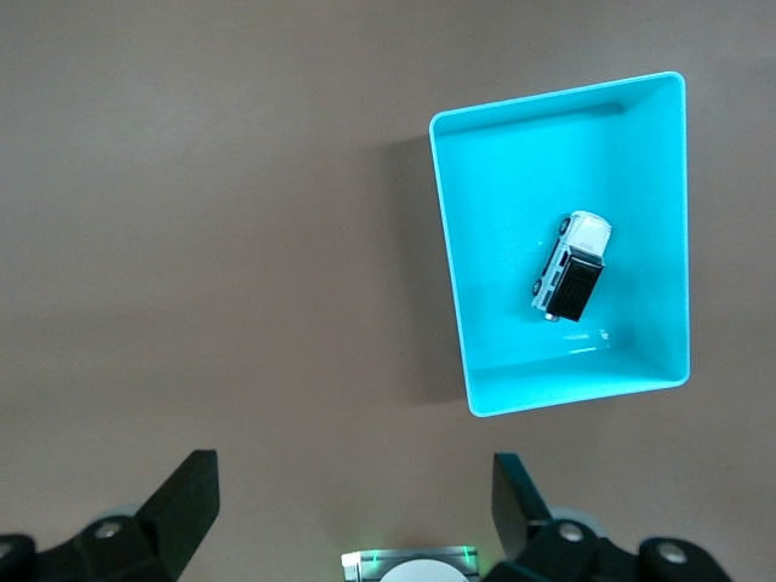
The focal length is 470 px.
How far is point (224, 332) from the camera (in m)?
0.600
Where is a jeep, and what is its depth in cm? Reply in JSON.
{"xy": [569, 268], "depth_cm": 52.8}
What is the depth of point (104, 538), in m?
0.102
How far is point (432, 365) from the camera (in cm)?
61.1
